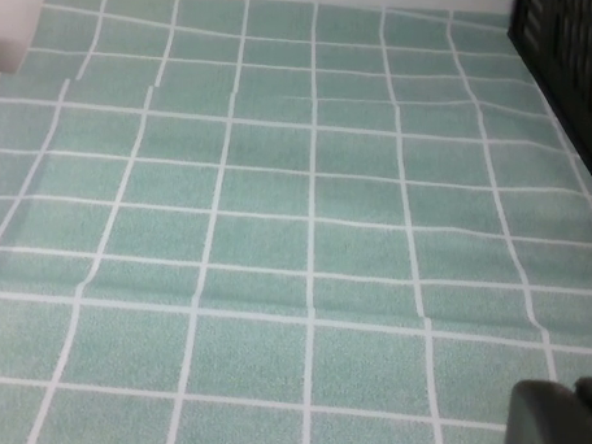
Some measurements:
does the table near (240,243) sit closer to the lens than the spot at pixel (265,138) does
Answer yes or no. Yes.
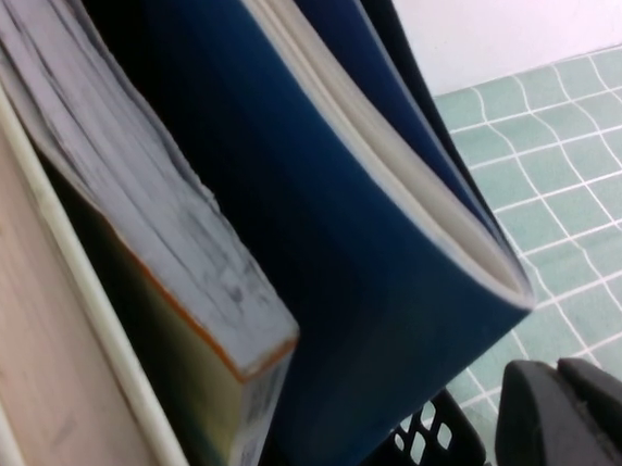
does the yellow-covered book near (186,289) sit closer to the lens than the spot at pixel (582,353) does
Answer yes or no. Yes.
